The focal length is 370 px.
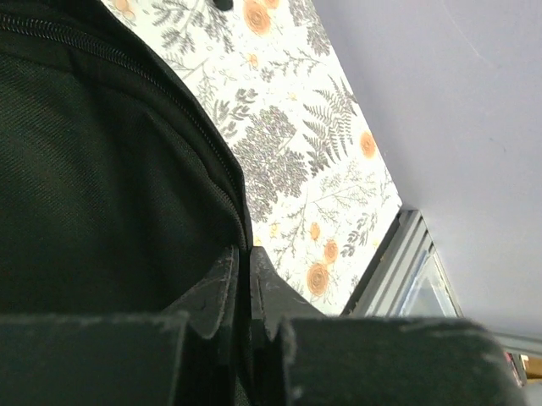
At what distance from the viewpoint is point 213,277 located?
0.10 m

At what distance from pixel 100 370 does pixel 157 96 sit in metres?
0.15

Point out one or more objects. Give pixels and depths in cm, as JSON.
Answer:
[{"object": "zip", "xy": [144, 76], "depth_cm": 15.9}]

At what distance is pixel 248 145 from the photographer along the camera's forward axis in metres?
0.38

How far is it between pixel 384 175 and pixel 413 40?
18.9 centimetres

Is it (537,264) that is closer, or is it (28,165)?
(28,165)

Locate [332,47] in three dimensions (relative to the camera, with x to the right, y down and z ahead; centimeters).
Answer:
(8.5, -21.7, 51.5)

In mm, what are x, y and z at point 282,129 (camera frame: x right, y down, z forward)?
(12, -82, 412)

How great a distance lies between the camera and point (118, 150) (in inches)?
6.86

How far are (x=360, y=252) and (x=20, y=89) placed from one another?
0.43 meters

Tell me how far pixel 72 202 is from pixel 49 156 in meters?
0.03

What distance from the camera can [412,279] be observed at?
58.8 centimetres

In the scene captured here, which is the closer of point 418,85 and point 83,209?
point 83,209

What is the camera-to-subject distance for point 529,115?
17.73 inches

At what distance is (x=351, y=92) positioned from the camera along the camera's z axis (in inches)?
20.32

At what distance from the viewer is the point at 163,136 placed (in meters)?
0.16

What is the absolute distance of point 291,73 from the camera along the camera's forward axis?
431 mm

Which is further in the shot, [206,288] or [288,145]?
[288,145]
